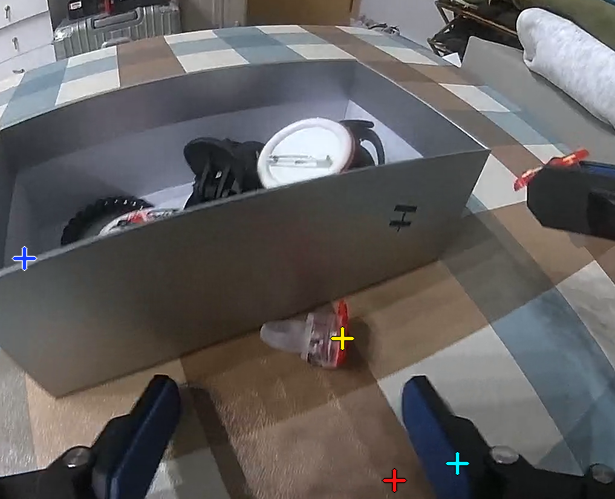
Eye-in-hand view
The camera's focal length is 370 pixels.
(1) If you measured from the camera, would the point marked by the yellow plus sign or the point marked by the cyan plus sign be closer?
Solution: Looks like the point marked by the cyan plus sign.
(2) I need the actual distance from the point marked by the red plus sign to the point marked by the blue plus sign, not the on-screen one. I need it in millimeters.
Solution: Around 158 mm.
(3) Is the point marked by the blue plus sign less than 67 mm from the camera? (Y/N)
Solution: N
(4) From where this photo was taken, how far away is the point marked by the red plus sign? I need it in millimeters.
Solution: Maybe 102 mm.
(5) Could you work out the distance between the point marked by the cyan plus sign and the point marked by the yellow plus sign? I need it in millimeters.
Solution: Estimated: 56 mm.
